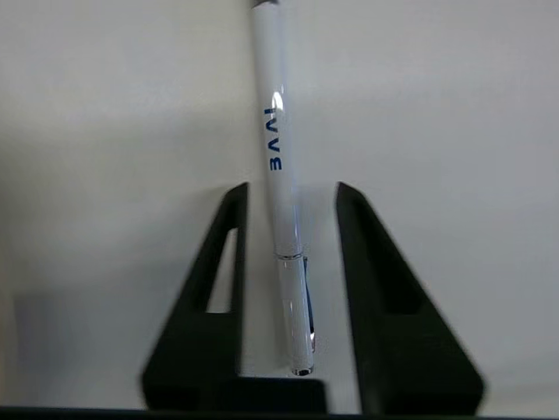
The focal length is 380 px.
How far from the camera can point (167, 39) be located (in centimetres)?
14.6

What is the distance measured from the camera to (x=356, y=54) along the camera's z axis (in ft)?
0.526

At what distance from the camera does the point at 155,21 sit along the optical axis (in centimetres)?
14.4

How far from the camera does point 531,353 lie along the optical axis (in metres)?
0.207

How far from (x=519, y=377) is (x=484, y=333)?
0.119 ft

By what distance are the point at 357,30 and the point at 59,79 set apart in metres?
0.122

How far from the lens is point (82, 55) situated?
0.460 ft

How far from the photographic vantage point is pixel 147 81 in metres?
0.147

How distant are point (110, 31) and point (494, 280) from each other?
0.681ft

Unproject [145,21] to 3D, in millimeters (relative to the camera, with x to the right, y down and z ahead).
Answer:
(-52, -73, 143)

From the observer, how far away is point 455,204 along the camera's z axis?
18.2 centimetres

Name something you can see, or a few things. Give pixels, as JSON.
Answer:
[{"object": "pen", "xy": [277, 146]}]

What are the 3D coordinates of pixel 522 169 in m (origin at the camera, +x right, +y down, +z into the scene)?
(0.116, -0.019, 0.187)

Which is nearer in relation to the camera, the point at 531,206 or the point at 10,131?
the point at 10,131

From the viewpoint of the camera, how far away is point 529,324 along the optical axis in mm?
203

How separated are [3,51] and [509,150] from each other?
0.220 m

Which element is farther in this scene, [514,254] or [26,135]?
[514,254]
